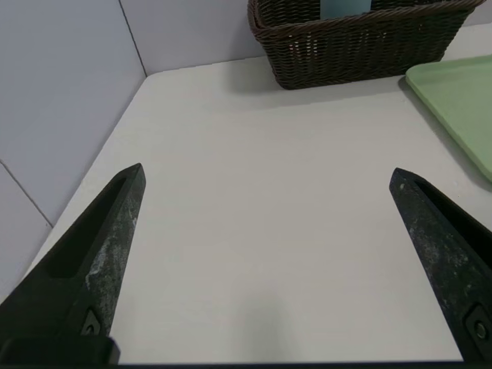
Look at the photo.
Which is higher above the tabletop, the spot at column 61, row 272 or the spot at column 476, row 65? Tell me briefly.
The one that's higher is the spot at column 61, row 272.
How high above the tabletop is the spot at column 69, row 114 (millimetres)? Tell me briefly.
Relative to the tabletop, the height of the spot at column 69, row 114 is 63 mm.
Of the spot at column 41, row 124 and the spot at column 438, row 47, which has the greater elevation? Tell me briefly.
The one that's higher is the spot at column 41, row 124.
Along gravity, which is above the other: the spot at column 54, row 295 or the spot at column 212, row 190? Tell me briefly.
The one that's higher is the spot at column 54, row 295.
